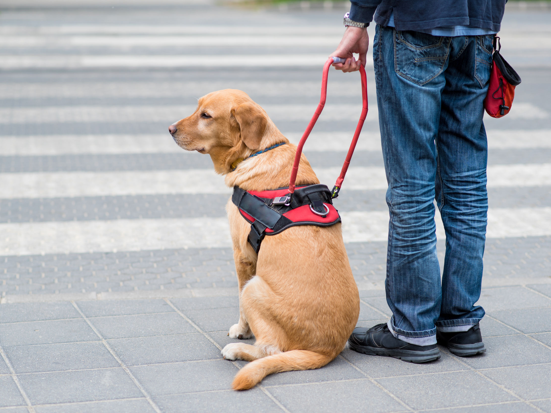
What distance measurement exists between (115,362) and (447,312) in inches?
61.6

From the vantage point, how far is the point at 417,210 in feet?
18.6

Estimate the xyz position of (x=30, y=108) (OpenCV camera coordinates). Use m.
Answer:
(-3.25, -1.29, 17.03)

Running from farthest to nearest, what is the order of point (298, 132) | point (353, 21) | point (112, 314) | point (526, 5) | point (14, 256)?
1. point (526, 5)
2. point (298, 132)
3. point (14, 256)
4. point (112, 314)
5. point (353, 21)

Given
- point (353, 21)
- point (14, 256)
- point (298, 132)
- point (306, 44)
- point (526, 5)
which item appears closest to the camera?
point (353, 21)

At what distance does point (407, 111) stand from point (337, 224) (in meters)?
0.78

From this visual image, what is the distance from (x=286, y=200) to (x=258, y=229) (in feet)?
0.61

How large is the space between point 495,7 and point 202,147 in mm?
1766

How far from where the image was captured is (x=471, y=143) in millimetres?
5839

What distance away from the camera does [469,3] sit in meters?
5.40

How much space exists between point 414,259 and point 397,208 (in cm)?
24

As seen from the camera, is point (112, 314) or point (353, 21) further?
point (112, 314)

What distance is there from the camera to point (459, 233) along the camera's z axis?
19.5ft

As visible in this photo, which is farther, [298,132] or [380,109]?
[298,132]

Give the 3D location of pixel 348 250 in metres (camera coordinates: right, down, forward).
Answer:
(0.52, 0.32, 9.31)

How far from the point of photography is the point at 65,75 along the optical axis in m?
21.5

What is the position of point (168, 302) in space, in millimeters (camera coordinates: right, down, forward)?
(-611, 549, 7361)

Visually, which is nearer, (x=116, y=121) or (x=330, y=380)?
(x=330, y=380)

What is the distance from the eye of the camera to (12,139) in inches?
566

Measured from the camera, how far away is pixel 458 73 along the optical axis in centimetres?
567

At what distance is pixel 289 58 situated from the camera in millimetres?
25673

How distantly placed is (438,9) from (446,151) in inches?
34.4

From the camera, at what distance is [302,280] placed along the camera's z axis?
5.61 m
